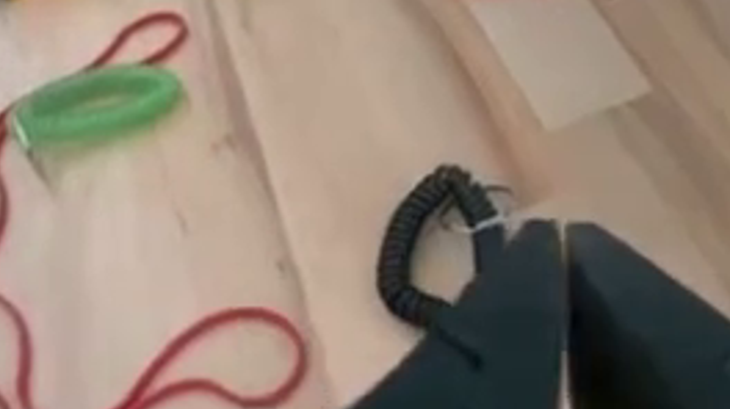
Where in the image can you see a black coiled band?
(429, 241)

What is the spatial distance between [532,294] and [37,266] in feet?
0.848

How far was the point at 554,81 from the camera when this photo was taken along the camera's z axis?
312mm

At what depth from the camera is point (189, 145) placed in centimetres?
33.1

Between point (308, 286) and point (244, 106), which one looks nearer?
point (308, 286)

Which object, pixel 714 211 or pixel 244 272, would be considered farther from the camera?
pixel 244 272

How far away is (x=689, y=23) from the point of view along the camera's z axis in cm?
31.5

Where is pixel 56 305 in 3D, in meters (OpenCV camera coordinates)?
(-0.094, 0.030, 0.300)

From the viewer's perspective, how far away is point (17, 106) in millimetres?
359

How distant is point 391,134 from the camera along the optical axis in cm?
31.3

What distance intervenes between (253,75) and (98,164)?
0.063 m

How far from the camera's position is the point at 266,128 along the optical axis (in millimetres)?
328

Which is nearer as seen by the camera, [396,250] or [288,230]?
[396,250]

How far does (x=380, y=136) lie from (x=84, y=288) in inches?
4.16

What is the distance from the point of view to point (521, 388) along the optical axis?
65mm

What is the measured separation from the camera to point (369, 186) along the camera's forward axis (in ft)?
0.990

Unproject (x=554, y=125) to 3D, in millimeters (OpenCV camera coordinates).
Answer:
(65, -27, 300)

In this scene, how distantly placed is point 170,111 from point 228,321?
0.319 feet
